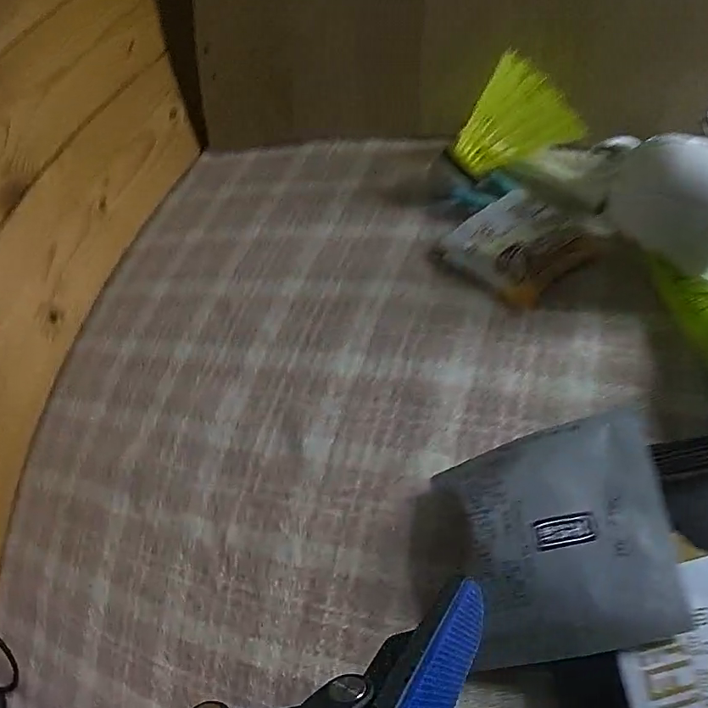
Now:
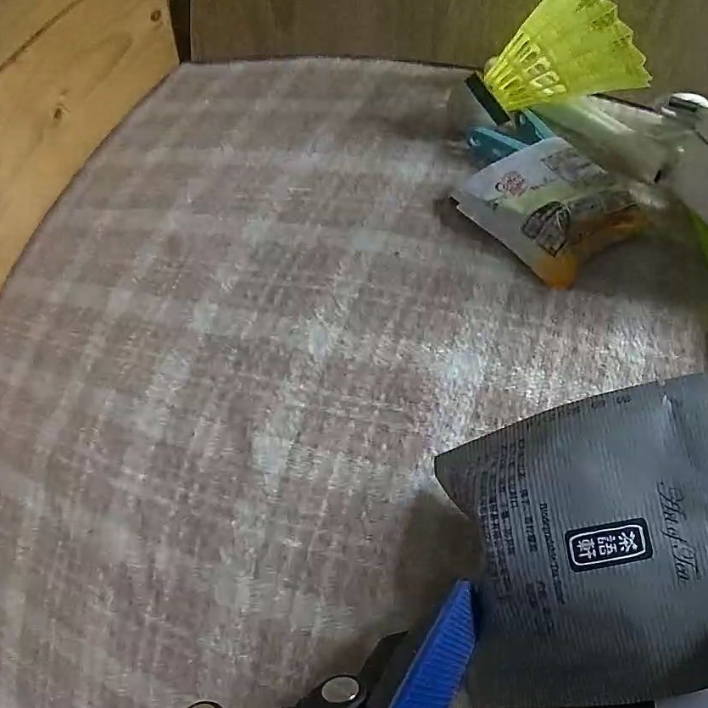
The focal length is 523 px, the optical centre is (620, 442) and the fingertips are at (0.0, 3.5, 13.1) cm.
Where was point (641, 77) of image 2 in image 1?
[577, 130]
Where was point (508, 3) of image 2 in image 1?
[468, 79]
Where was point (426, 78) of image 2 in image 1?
[411, 151]
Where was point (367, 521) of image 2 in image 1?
[390, 492]
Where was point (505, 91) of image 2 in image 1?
[474, 157]
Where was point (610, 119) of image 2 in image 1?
[561, 167]
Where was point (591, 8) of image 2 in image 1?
[529, 80]
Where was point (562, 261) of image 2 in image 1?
[527, 288]
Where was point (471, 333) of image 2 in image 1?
[463, 349]
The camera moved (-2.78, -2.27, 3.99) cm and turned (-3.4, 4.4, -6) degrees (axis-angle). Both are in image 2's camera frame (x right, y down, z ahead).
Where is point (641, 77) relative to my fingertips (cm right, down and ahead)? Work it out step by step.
In image 1: (577, 130)
Lens distortion: too large to triangulate
Depth ≈ 16.4 cm
Right of the camera ≈ 0.8 cm
Down from the camera ≈ -13.9 cm
From the fingertips = (right, down, depth) - fingertips = (0.8, -13.9, 16.4) - (0.0, 3.5, 13.1) = (0.8, -17.4, 3.3) cm
Between the fingers? no
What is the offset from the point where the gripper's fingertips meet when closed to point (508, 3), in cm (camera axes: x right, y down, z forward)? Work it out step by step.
In image 1: (468, 79)
Lens distortion: large, but it mostly cancels out here
Corrected for the turn = (468, 79) rotated by (3.4, -4.4, 6) degrees = (459, 4)
Shift in x = 459 - 508 = -49 px
Pixels from centre = 459 - 620 = -161 px
Depth = (focal length × move right - pixels from centre × move ahead) / shift = (523 × (-2.78) - (-161) × 3.99) / (-49) = (-1453.94 - (-642.39)) / (-49) = -811.55 / (-49) = 16.6 cm
Right of the camera ≈ -4.9 cm
Down from the camera ≈ -19.4 cm
From the fingertips = (right, down, depth) - fingertips = (-4.9, -19.4, 16.6) - (0.0, 3.5, 13.1) = (-4.9, -22.9, 3.5) cm
Between the fingers? no
